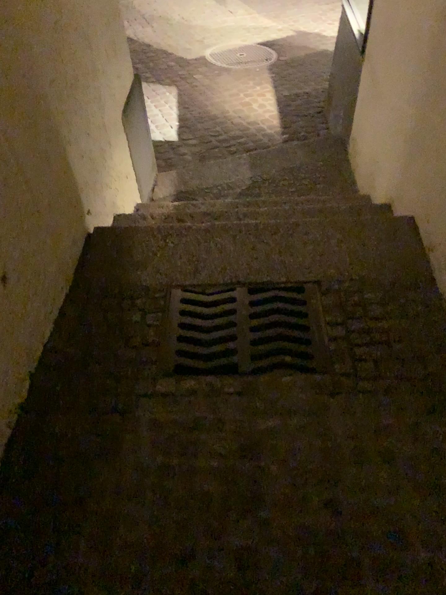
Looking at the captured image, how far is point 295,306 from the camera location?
168 centimetres

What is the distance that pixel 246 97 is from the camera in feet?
14.0

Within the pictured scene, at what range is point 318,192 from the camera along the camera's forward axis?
2.84 meters

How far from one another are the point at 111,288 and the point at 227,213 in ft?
2.74

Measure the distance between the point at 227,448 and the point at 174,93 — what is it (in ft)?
12.3

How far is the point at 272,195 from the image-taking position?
285 centimetres

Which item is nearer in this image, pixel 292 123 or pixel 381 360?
pixel 381 360

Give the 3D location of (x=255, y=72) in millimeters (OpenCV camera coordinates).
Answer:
(325, -2123, 4758)

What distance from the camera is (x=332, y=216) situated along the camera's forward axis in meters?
2.01

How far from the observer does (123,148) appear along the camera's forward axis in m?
2.42

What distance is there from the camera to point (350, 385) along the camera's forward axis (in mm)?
1439

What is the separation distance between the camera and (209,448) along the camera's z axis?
1291 millimetres

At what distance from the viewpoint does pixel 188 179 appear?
312cm

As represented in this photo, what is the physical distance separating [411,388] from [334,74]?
2754mm

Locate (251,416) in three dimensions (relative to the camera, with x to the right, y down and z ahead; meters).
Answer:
(0.08, 0.35, 1.38)

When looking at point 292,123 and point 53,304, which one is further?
point 292,123

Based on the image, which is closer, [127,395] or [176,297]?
[127,395]

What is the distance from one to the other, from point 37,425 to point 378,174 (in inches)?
77.4

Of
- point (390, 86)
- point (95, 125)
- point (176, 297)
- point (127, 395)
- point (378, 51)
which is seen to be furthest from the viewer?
point (378, 51)

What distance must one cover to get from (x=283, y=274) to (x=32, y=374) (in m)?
0.90

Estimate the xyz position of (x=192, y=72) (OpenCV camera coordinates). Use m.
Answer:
(-0.28, -2.10, 4.70)

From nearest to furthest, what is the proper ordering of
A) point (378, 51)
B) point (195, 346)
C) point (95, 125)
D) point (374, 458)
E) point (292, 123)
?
point (374, 458)
point (195, 346)
point (95, 125)
point (378, 51)
point (292, 123)

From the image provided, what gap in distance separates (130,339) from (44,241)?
404 mm
